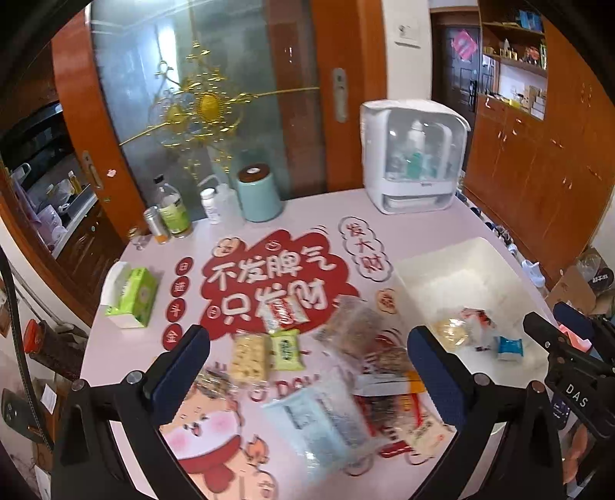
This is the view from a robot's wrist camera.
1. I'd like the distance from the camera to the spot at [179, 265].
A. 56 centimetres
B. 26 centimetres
A
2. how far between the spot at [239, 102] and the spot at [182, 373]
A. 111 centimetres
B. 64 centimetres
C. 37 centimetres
B
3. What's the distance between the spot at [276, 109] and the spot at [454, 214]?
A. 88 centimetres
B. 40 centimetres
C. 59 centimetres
C
